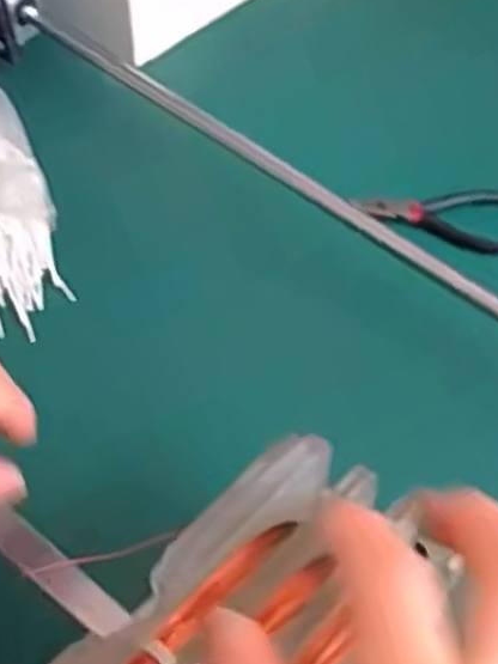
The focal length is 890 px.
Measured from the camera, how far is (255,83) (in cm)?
71.3

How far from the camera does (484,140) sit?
754 mm

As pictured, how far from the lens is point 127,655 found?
292 mm

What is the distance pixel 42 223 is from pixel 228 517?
0.956 feet

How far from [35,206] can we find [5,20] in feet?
0.51

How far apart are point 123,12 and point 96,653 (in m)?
0.47

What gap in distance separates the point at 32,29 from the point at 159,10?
92 mm

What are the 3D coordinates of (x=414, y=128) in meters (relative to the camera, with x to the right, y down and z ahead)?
(0.135, -0.165, 0.742)

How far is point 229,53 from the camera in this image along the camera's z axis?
2.300 ft

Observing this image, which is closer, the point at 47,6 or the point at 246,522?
the point at 246,522

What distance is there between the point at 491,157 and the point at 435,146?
0.169ft

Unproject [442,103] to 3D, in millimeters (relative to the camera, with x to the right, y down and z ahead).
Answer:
(156, -183, 737)

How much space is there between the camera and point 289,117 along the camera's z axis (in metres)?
0.72

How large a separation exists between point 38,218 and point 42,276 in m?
0.04

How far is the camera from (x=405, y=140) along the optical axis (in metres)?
0.74

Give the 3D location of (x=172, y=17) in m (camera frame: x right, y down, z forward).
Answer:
(-0.057, -0.231, 0.673)

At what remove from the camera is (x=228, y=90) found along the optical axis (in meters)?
0.71

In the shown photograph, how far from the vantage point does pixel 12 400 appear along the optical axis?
0.32 m

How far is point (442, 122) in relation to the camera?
74.3 cm
